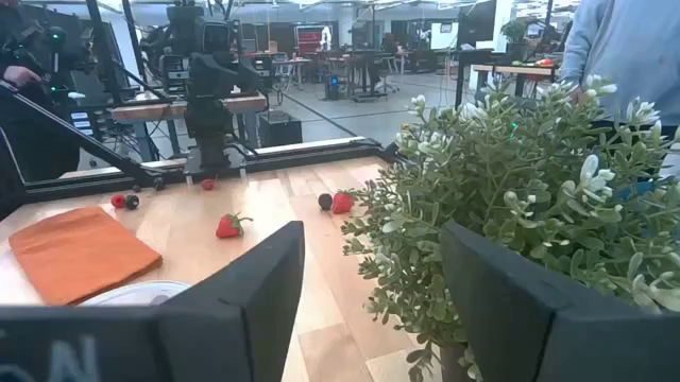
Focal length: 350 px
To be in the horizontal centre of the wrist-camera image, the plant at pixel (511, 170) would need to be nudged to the left.
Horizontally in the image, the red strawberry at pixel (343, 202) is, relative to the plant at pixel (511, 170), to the left.
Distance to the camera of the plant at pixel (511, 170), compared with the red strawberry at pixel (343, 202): closer.
